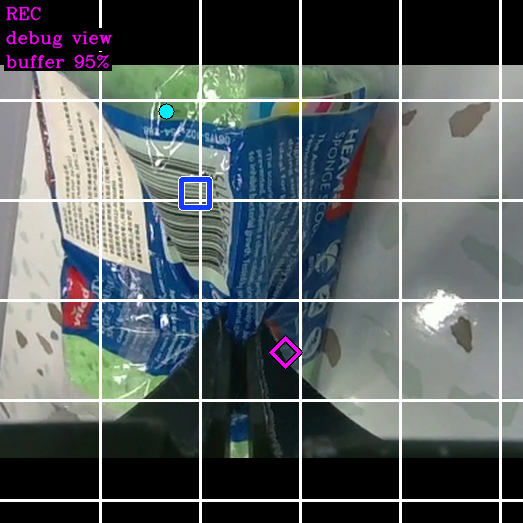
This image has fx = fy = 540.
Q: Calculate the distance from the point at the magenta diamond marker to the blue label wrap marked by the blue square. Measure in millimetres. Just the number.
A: 63
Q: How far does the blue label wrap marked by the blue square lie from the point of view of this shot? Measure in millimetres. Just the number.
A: 112
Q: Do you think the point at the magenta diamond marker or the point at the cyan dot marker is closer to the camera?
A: point at the cyan dot marker
